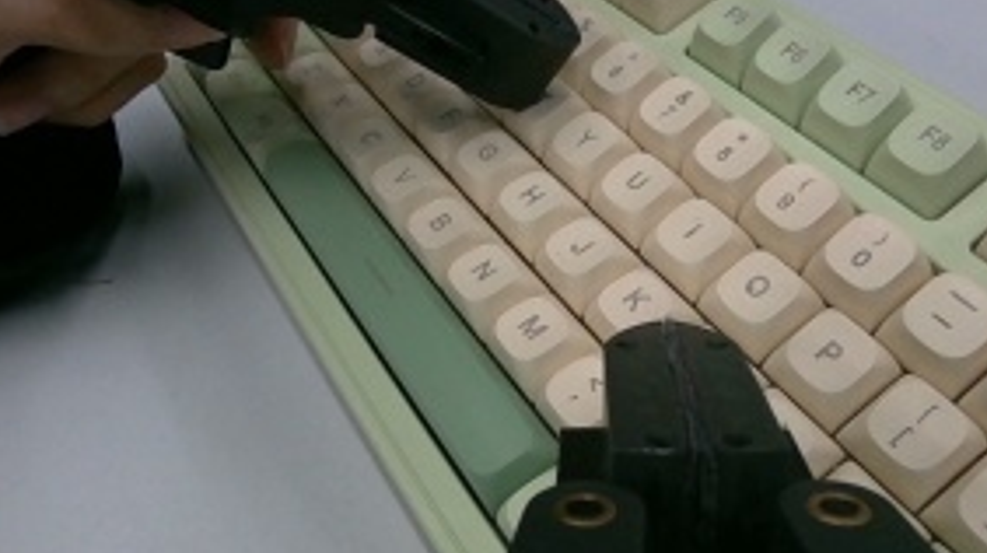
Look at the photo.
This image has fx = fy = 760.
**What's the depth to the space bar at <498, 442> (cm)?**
About 14.1 cm.

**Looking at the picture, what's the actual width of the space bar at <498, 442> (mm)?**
That'd be about 17 mm.

